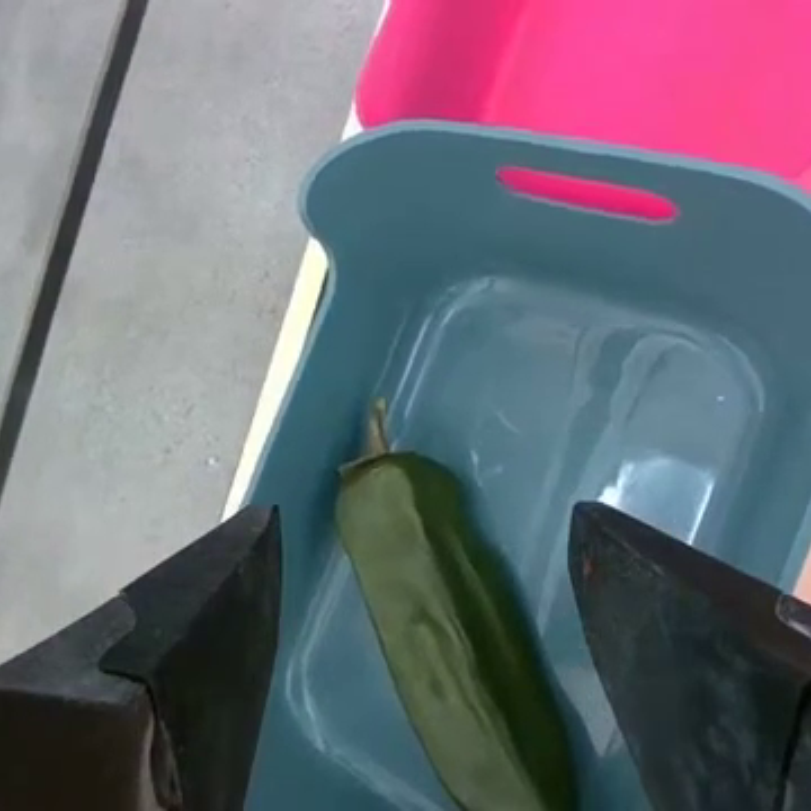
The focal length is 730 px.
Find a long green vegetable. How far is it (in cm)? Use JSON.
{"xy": [447, 609], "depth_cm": 21.0}
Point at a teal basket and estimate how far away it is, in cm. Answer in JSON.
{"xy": [803, 296], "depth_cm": 16.3}
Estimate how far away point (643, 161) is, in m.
0.160
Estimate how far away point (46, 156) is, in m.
1.694
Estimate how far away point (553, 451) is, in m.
0.234
